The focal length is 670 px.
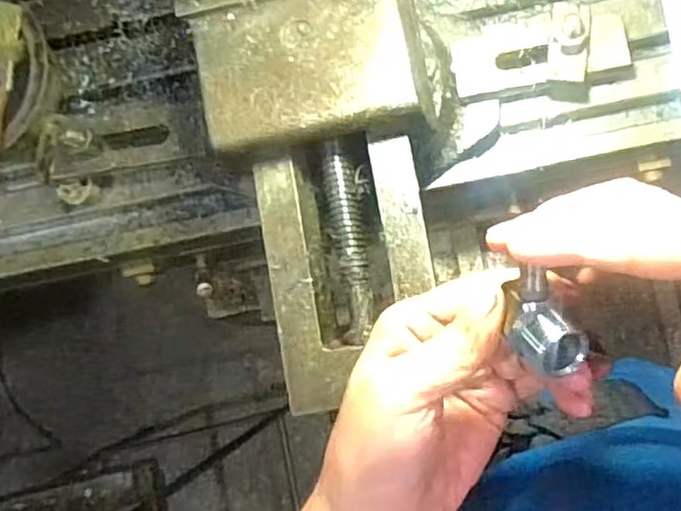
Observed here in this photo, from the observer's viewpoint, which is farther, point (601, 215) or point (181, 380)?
point (181, 380)

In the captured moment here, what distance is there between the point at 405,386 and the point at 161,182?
0.34 meters

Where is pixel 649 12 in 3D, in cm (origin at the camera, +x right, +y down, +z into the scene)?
(22.1, -17.4, 44.5)

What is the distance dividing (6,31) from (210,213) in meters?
0.18

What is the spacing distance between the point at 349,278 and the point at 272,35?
0.14 meters

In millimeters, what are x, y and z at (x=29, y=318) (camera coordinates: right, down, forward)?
(-627, 125, 1540)

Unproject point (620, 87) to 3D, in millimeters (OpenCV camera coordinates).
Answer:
(198, -119, 445)

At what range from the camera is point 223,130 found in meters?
0.39

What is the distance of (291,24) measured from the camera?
0.38 m

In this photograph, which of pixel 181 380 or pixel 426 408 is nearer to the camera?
pixel 426 408

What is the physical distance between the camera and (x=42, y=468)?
5.140ft

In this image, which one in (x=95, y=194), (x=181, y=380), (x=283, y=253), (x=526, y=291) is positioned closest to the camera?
(x=526, y=291)

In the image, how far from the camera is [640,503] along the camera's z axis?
0.27m

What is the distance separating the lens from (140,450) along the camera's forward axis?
1.35 metres

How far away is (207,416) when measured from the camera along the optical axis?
1.43 meters

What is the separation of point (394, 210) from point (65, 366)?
1306mm

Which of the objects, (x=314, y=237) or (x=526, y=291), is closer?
(x=526, y=291)

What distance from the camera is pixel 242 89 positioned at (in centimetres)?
38.6

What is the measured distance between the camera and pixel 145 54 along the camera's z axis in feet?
1.76

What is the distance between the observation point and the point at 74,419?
1.52 metres

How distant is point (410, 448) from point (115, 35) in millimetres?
421

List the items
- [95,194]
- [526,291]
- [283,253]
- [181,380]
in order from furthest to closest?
[181,380] → [95,194] → [283,253] → [526,291]

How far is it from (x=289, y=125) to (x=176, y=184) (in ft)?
0.59
